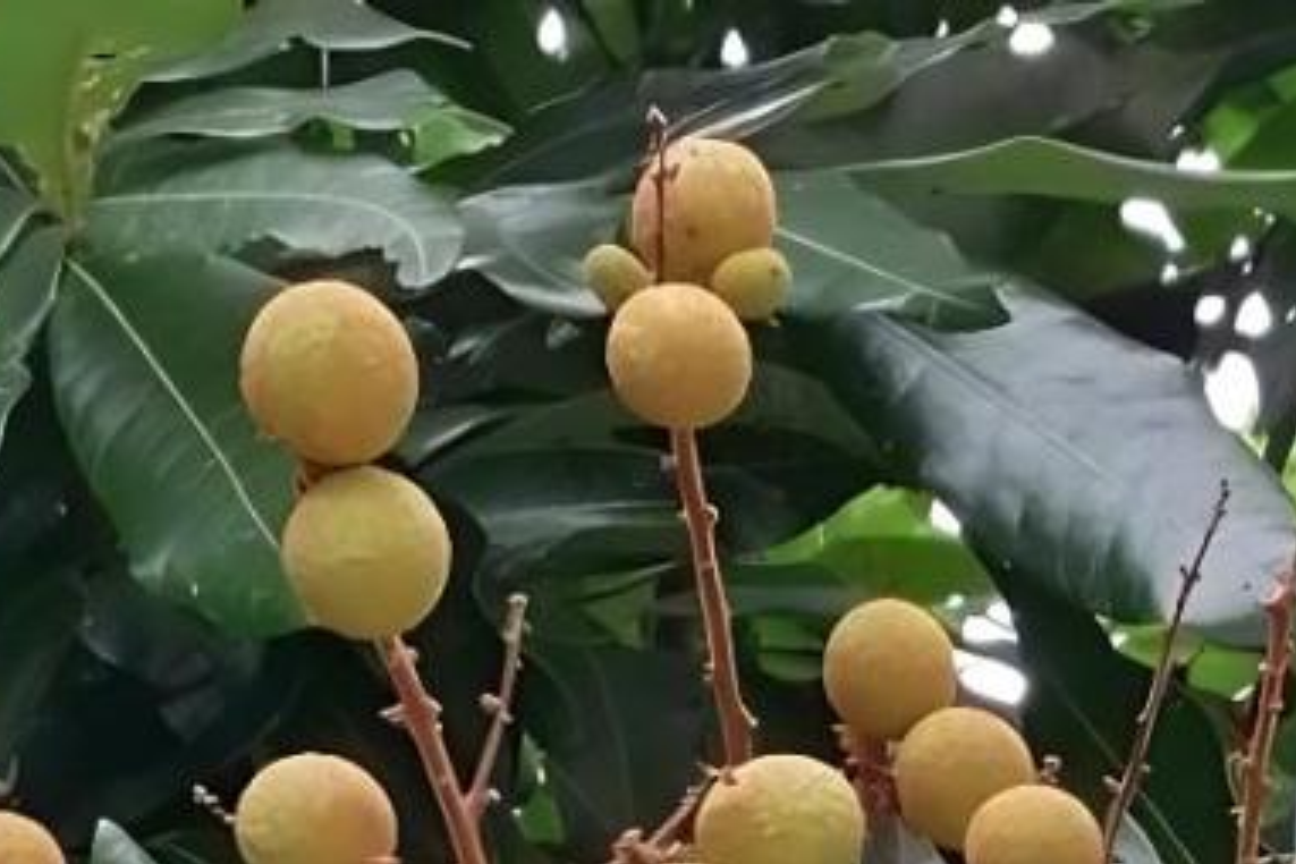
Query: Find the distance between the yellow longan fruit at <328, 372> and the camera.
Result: Depth: 61.6cm.
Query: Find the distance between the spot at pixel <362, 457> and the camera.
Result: Depth: 62.8cm.
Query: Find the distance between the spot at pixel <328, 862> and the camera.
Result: Depth: 64.2cm.
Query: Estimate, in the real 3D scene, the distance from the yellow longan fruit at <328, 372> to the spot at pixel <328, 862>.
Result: Around 7.0cm, point to point.
